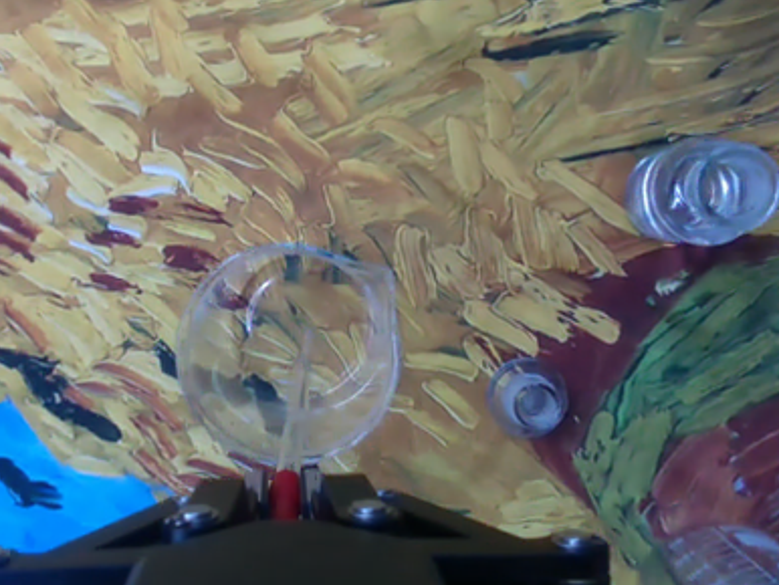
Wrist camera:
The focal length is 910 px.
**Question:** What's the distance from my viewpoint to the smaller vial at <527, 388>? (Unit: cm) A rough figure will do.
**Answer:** Roughly 44 cm.

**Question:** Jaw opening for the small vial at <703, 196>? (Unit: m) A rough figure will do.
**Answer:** Somewhere near 0.04 m.

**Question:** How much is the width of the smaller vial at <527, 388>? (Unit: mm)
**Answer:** About 37 mm, judging by the image.

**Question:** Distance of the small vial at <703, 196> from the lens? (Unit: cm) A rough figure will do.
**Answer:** 38 cm or so.

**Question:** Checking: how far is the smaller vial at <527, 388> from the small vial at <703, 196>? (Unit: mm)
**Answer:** Straight line: 122 mm.

